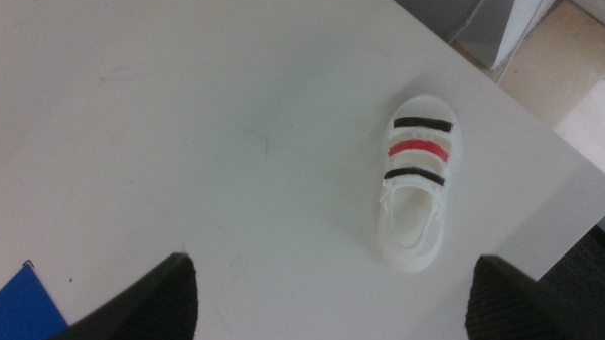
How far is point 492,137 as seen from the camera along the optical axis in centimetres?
35.3

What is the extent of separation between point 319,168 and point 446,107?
0.371 ft

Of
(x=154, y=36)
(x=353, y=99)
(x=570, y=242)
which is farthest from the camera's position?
(x=154, y=36)

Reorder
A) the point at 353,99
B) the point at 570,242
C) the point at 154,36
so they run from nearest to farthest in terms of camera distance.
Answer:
1. the point at 570,242
2. the point at 353,99
3. the point at 154,36

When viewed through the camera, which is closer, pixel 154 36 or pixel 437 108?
pixel 437 108

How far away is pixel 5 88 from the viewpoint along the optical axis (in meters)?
0.491

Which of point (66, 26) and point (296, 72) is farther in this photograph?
point (66, 26)

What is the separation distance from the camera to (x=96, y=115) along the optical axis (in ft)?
1.488

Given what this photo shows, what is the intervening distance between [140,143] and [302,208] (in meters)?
0.172

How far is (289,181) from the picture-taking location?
390mm

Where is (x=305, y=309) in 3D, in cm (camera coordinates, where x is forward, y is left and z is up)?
(37.0, -0.2, -11.3)

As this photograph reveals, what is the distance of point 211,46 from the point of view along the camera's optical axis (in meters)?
0.431

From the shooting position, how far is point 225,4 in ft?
1.428

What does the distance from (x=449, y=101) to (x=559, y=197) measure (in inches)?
4.25

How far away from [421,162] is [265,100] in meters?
0.153

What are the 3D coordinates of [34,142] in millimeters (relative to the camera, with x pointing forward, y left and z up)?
(467, 272, 28)

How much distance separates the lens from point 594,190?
329 millimetres

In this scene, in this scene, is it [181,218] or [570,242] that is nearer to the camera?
[570,242]

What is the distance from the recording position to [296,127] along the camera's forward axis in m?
0.396

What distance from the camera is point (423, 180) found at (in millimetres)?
325

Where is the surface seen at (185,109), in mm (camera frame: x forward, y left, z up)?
(427, 109, 57)

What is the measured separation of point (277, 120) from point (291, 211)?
82 mm

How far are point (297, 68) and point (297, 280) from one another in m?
0.183
